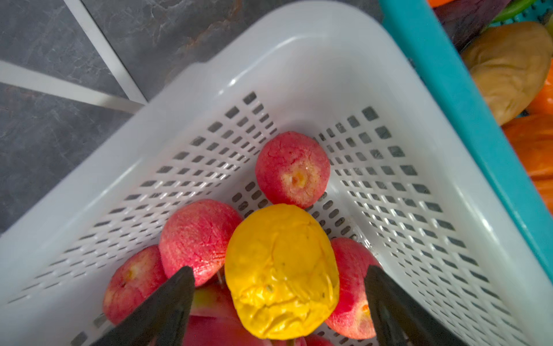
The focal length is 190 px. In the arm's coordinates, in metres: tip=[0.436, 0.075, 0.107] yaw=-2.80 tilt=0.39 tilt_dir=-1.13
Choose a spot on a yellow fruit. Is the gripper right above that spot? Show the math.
Yellow fruit: pixel (281, 268)
Going straight down, the gripper lands at: (276, 278)
Error right in the image ≈ 0.002 m
Error up in the image ≈ 0.005 m
Image right, in the arm's axes = (cos(yaw), sin(yaw)) = (cos(-2.80), sin(-2.80)) = (-0.942, -0.335)
Image up, in the arm's axes = (-sin(yaw), cos(yaw)) = (0.335, -0.942)
Move = error right · image right + error up · image up = 0.002 · (-0.942, -0.335) + 0.005 · (0.335, -0.942) = (0.000, -0.005) m
Target = tip + move = (0.436, 0.075) + (0.000, -0.005) = (0.436, 0.070) m
Length of the move = √(0.000² + (-0.005)²) = 0.005 m
Lined up (within 0.02 m)? 0.005 < 0.02, so yes
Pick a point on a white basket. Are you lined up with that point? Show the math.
White basket: pixel (315, 73)
Going straight down, the gripper lands at: (276, 278)
Error right in the image ≈ 0.017 m
Error up in the image ≈ 0.089 m
Image right, in the arm's axes = (cos(yaw), sin(yaw)) = (cos(-2.80), sin(-2.80)) = (-0.942, -0.335)
Image up, in the arm's axes = (-sin(yaw), cos(yaw)) = (0.335, -0.942)
Move = error right · image right + error up · image up = 0.017 · (-0.942, -0.335) + 0.089 · (0.335, -0.942) = (0.014, -0.090) m
Target = tip + move = (0.436, 0.075) + (0.014, -0.090) = (0.450, -0.015) m
Length of the move = √(0.014² + (-0.090)²) = 0.091 m
Lined up (within 0.02 m)? 0.091 ≥ 0.02, so no
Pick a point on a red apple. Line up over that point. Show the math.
Red apple: pixel (139, 276)
Going straight down, the gripper lands at: (276, 278)
Error right in the image ≈ -0.104 m
Error up in the image ≈ -0.029 m
Image right, in the arm's axes = (cos(yaw), sin(yaw)) = (cos(-2.80), sin(-2.80)) = (-0.942, -0.335)
Image up, in the arm's axes = (-sin(yaw), cos(yaw)) = (0.335, -0.942)
Move = error right · image right + error up · image up = -0.104 · (-0.942, -0.335) + (-0.029) · (0.335, -0.942) = (0.088, 0.062) m
Target = tip + move = (0.436, 0.075) + (0.088, 0.062) = (0.524, 0.137) m
Length of the move = √(0.088² + 0.062²) = 0.108 m
Lined up to begin with (within 0.02 m)? 0.108 ≥ 0.02, so no
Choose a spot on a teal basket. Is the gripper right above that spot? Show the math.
Teal basket: pixel (412, 24)
Going straight down, the gripper lands at: (276, 278)
Error right in the image ≈ 0.049 m
Error up in the image ≈ 0.100 m
Image right, in the arm's axes = (cos(yaw), sin(yaw)) = (cos(-2.80), sin(-2.80)) = (-0.942, -0.335)
Image up, in the arm's axes = (-sin(yaw), cos(yaw)) = (0.335, -0.942)
Move = error right · image right + error up · image up = 0.049 · (-0.942, -0.335) + 0.100 · (0.335, -0.942) = (-0.013, -0.111) m
Target = tip + move = (0.436, 0.075) + (-0.013, -0.111) = (0.423, -0.036) m
Length of the move = √((-0.013)² + (-0.111)²) = 0.112 m
Lined up (within 0.02 m)? 0.112 ≥ 0.02, so no
